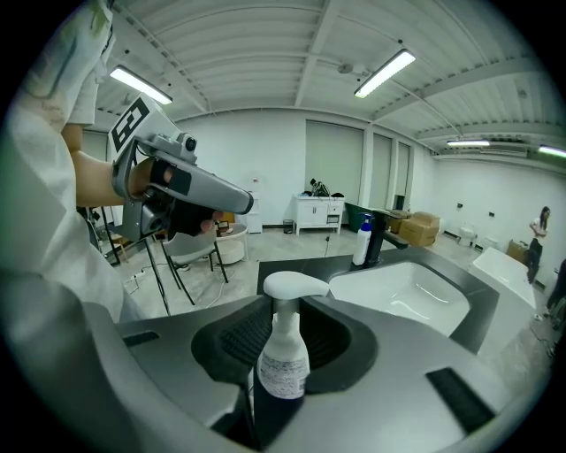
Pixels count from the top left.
Input: Estimate how far from the lens the point at (192, 132) is.
(1) 16.0 ft
(2) 7.5 ft
Output: 2
Input: Along the camera's optical axis, how much farther is the point at (308, 164) than the point at (239, 280)?
(1) 4.8 ft
(2) 9.4 ft
(3) 2.4 ft
(4) 18.5 ft
Output: 1
Input: The point at (336, 225) or the point at (202, 248), farther from camera?
(1) the point at (336, 225)
(2) the point at (202, 248)
Output: 1
Input: Taking 4 ft as the threshold, is the point at (345, 123) beyond it from the camera?
(1) Yes
(2) No
Output: 1
